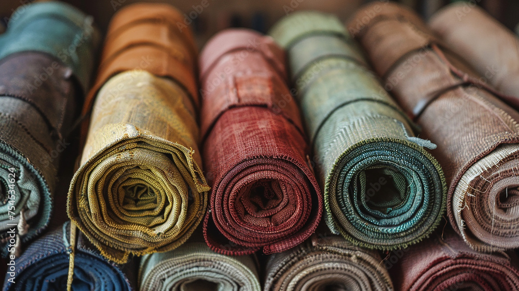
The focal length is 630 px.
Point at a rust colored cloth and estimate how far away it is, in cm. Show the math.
Location: (253, 149)
Endpoints: (237, 29), (269, 252)
Apparent size = sqrt((269 - 237)^2 + (252 - 29)^2) = 225 px
Physical size ≈ 20.0 cm
Distance from the camera = focal length * physical size / apparent size = 630 * 20.0 / 225 = 56.0 cm
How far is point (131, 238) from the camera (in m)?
0.545
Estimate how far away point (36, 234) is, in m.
0.566
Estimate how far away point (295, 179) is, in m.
0.543
